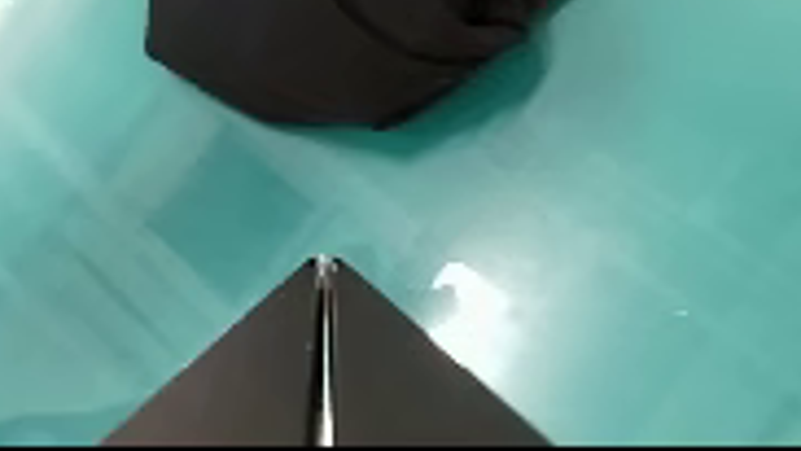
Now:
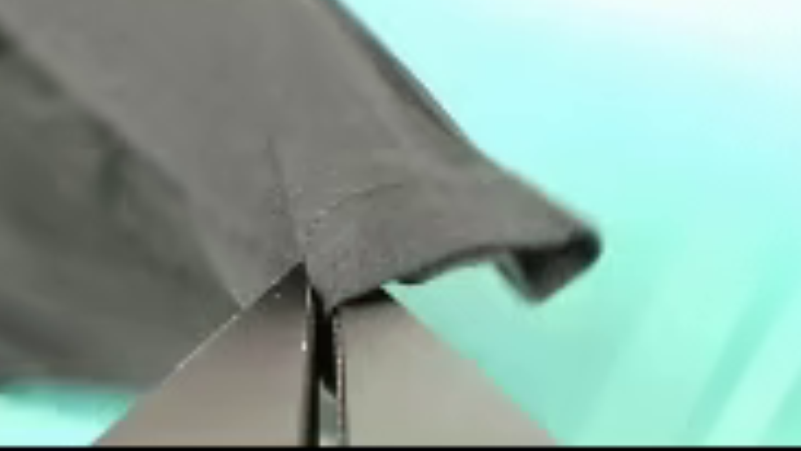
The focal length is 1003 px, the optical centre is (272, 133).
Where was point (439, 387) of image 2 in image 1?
on the gripper
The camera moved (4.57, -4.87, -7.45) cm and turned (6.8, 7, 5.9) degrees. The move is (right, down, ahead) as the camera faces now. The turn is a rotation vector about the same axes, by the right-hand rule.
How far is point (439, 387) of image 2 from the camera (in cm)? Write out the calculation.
In image 1: it moves with the camera, so can't triangulate
Estimated depth ≈ 14.1 cm
